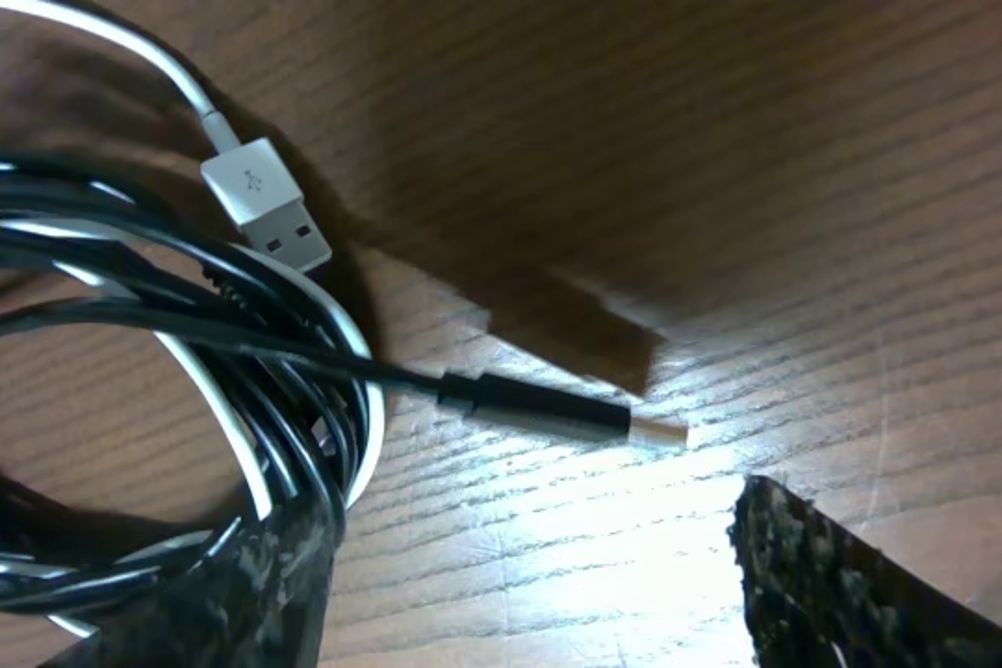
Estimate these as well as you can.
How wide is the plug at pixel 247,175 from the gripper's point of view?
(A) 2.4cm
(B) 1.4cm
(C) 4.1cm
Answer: B
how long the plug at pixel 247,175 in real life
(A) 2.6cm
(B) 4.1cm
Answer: A
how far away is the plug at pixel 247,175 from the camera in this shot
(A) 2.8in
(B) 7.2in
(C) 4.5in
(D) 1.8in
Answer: C
